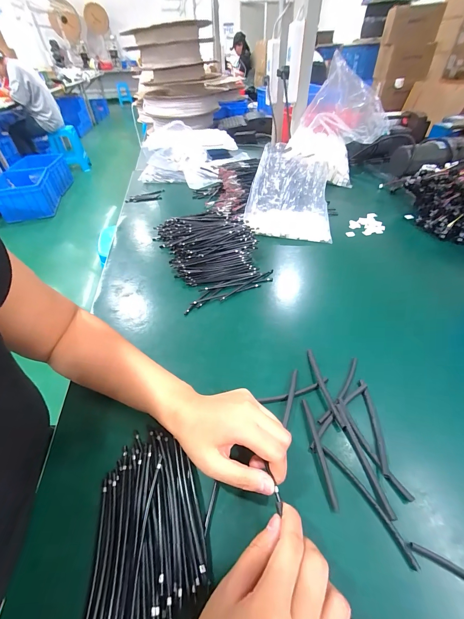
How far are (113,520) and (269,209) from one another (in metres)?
0.65

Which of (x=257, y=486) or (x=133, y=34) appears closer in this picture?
(x=257, y=486)

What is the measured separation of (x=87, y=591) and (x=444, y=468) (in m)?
0.64

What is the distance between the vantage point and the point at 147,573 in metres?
0.22

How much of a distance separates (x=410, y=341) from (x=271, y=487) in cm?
52.8

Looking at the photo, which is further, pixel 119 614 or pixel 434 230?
pixel 434 230

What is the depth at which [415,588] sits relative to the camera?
0.22 meters

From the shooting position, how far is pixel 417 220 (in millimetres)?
652

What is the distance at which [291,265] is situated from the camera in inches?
23.37

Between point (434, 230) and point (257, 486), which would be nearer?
point (257, 486)

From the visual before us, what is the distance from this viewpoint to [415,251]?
62.9 centimetres

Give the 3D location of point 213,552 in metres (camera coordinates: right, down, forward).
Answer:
(-0.017, 0.221, 0.235)

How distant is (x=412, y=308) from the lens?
0.60 metres

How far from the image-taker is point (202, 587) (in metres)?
0.22

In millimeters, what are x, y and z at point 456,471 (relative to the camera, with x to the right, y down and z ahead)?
(450, 325, 517)

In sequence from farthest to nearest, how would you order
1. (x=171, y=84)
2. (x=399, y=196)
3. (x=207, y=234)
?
(x=171, y=84) → (x=399, y=196) → (x=207, y=234)

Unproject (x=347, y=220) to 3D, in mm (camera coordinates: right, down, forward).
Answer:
(302, -235, 678)

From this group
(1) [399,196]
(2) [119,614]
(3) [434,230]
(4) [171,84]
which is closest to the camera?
(2) [119,614]

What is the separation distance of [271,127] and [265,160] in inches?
28.16

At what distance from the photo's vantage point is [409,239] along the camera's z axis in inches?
25.26

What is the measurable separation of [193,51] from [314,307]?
1.37 m

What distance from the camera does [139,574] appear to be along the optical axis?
22.3 cm

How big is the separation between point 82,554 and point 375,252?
0.72 meters
